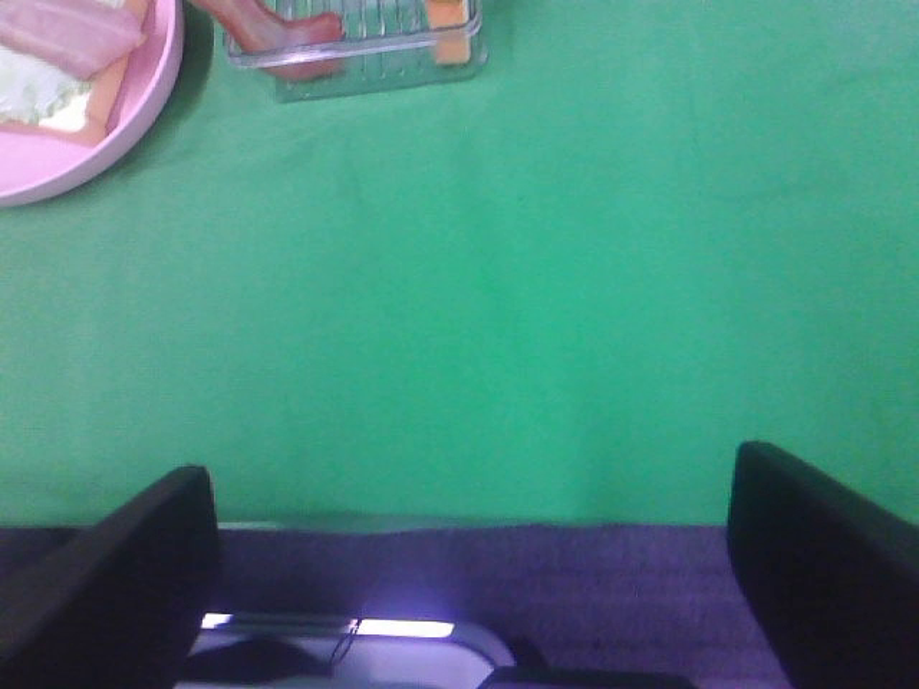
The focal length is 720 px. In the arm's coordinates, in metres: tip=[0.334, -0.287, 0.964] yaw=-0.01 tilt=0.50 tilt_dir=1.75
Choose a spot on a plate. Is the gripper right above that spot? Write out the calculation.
Plate: pixel (131, 129)
Spot straight below the gripper: (505, 457)
Error right in the picture ~ -0.201 m
Error up in the picture ~ 0.172 m
Picture right, in the arm's axes = (cos(yaw), sin(yaw)) = (cos(-0.01), sin(-0.01)) = (1.000, -0.010)
Picture up, in the arm's axes = (-sin(yaw), cos(yaw)) = (0.010, 1.000)
Move = error right * picture right + error up * picture up = -0.201 * (1.000, -0.010) + 0.172 * (0.010, 1.000) = (-0.199, 0.174) m
Goal = tip + move = (0.334, -0.287) + (-0.199, 0.174) = (0.135, -0.113) m
Distance to move = sqrt((-0.199)**2 + 0.174**2) = 0.264 m
Lined up (within 0.02 m)? 0.264 >= 0.02, so no
